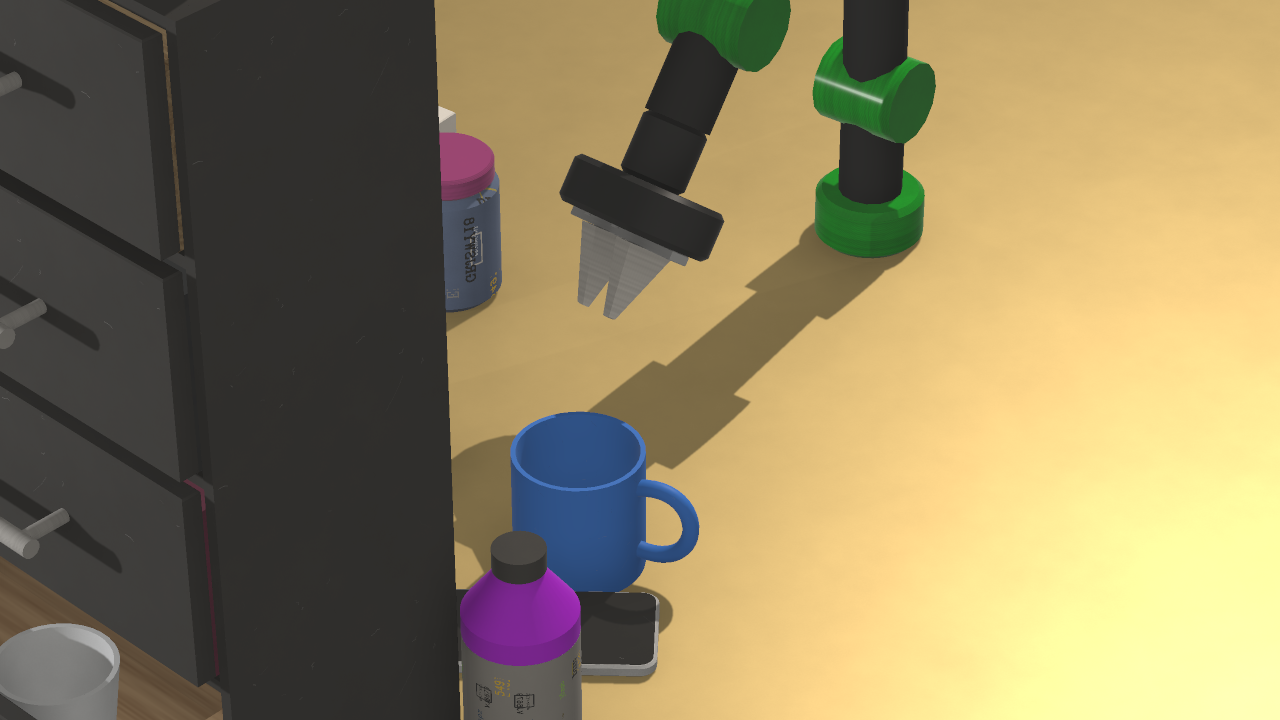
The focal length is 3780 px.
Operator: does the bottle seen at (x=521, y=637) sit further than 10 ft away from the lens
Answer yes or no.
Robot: no
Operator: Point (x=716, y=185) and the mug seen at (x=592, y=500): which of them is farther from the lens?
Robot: point (x=716, y=185)
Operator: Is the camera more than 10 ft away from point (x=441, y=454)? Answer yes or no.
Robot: no
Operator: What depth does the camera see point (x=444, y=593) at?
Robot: 7 ft
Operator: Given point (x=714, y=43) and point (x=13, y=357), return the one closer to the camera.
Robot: point (x=13, y=357)
